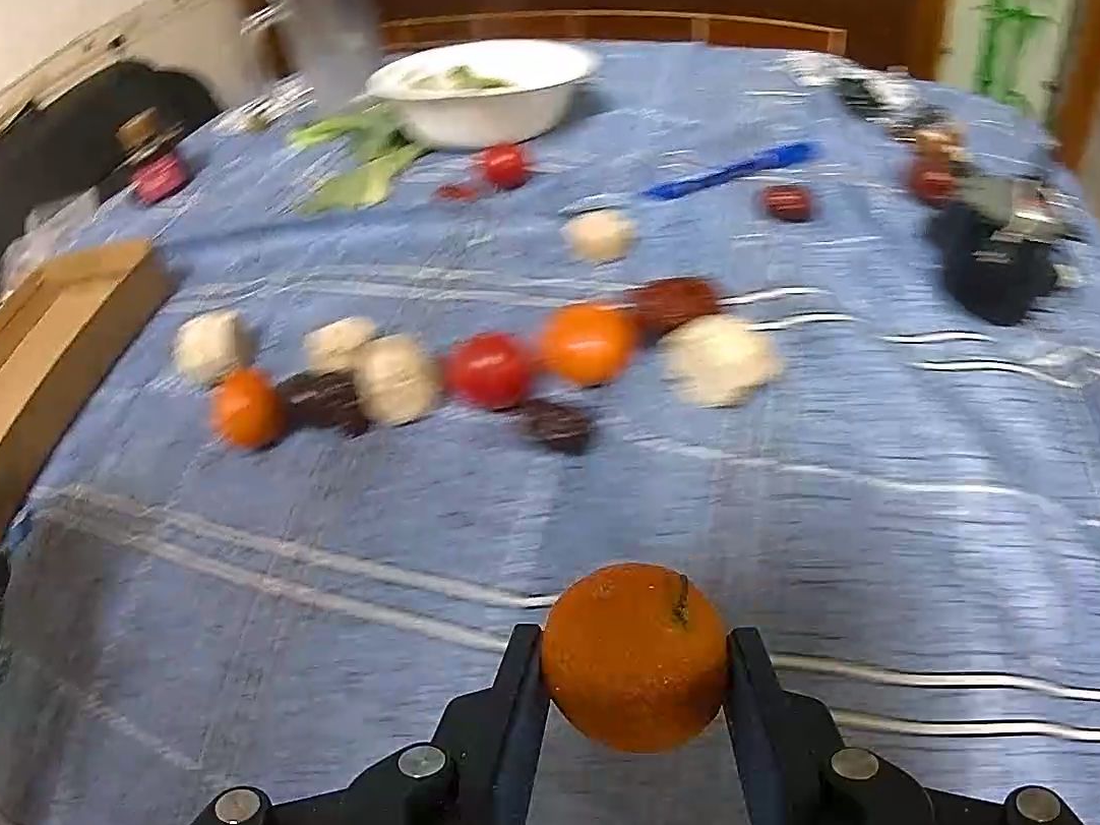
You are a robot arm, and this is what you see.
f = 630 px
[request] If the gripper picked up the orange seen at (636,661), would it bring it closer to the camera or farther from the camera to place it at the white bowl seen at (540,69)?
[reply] farther
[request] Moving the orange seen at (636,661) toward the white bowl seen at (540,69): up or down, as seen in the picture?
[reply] up
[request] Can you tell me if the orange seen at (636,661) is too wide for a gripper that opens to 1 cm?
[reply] Yes
